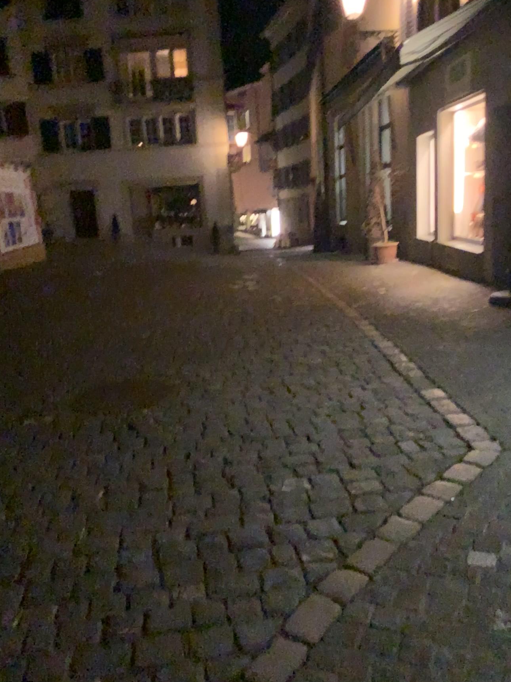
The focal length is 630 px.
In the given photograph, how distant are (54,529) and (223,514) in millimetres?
754

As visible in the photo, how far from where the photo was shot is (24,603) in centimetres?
230

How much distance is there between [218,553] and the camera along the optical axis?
2.53 meters

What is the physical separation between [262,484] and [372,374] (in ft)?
5.96

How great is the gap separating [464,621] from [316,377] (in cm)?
273

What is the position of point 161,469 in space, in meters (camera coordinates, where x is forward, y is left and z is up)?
(3.31, 0.49, -0.68)

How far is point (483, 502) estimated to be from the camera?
2.73 metres

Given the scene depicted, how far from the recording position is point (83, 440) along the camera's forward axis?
3.75 meters

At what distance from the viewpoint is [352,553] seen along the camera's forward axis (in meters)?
2.45

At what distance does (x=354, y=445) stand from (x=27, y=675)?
1988 millimetres

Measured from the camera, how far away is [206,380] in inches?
186

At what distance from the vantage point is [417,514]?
269 cm

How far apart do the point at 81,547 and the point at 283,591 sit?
3.00 ft

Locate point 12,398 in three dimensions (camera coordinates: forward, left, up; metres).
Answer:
(4.61, 1.78, -0.42)

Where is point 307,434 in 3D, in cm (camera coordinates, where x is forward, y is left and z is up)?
(364, -30, -54)

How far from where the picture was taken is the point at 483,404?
12.6 feet

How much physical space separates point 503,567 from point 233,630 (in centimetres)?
99

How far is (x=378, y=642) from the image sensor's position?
6.43ft
